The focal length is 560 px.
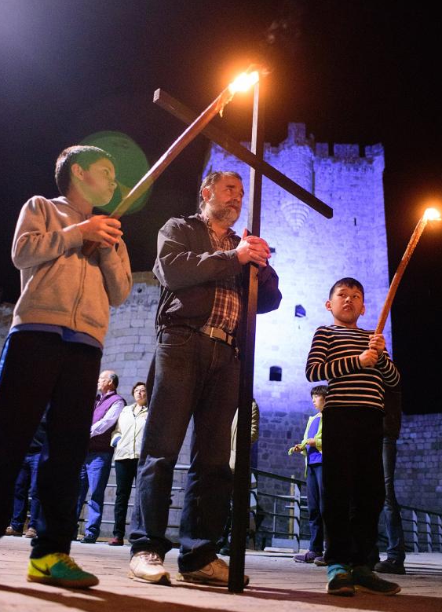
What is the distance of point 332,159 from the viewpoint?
24.6m

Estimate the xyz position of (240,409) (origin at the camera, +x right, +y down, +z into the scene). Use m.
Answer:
(0.08, 0.42, 2.25)

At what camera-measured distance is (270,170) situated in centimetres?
270

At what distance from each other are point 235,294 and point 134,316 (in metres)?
13.8

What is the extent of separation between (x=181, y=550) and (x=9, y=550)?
1.39 m

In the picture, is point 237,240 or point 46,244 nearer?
point 46,244

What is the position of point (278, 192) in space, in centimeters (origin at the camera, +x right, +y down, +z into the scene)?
(239, -471, 2323)

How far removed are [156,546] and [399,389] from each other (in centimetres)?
252

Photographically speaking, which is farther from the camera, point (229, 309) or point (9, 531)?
point (9, 531)

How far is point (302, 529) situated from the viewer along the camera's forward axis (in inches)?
695

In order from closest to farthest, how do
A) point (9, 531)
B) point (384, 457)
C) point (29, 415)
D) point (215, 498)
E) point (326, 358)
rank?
point (29, 415) < point (215, 498) < point (326, 358) < point (384, 457) < point (9, 531)

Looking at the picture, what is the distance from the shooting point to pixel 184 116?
2360 mm

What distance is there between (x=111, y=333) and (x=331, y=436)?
1450 cm

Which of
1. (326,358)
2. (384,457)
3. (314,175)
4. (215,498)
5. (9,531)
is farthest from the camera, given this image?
(314,175)

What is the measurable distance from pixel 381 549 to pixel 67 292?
13433mm

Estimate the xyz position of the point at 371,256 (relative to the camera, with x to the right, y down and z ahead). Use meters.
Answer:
(6.19, -2.03, 22.82)

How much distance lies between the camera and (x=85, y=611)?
1.36 m

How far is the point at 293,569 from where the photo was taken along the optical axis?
3.71 m

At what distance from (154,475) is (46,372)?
27.6 inches

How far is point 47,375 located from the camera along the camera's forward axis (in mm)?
1964

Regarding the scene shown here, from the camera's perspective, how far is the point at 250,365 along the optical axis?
2.27 m

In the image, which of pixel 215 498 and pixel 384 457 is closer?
pixel 215 498

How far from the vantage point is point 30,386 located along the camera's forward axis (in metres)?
1.92
